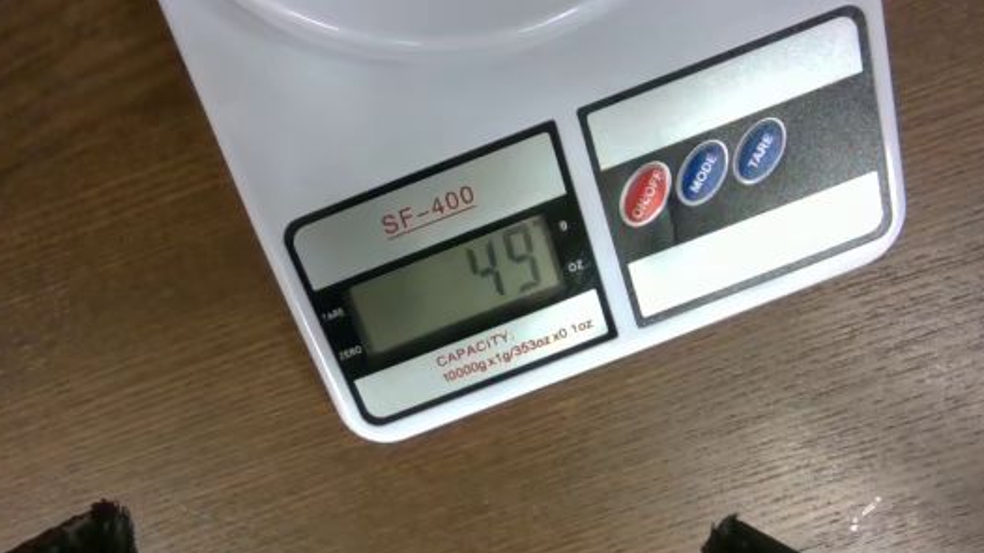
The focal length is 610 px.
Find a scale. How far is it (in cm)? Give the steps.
Position in the image: (580, 240)
Edge pixels: (249, 218), (904, 218)
Size in the image = 904 - 249 = 655 px
Real size ≈ 16.3 cm
Distance = focal length · real size / size in the image = 610 · 16.3 / 655 = 15.2 cm
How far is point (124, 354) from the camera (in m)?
0.170
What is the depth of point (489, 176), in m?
0.144
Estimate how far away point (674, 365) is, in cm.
17.4
